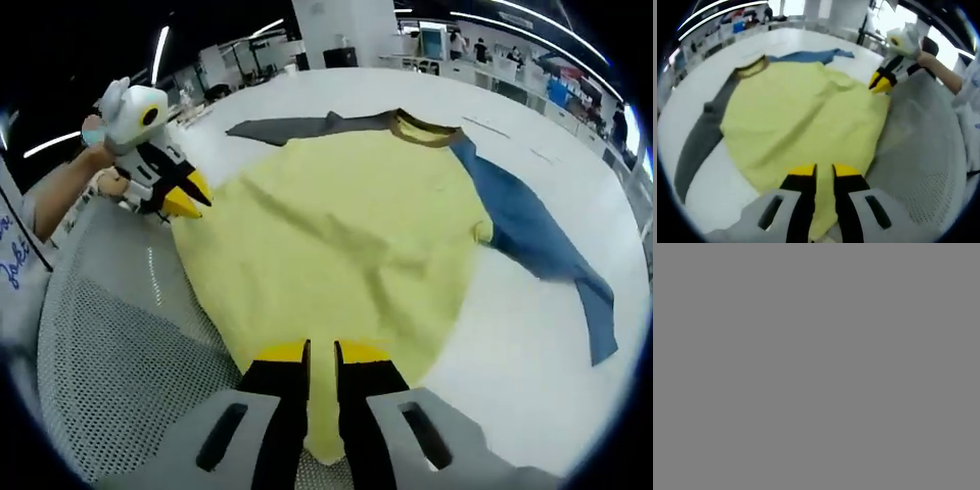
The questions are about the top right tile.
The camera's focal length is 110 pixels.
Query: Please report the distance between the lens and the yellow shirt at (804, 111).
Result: 8.1 inches
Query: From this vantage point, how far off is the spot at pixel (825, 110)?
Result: 8.6 inches
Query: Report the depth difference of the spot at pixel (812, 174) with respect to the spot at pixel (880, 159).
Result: -3.6 inches
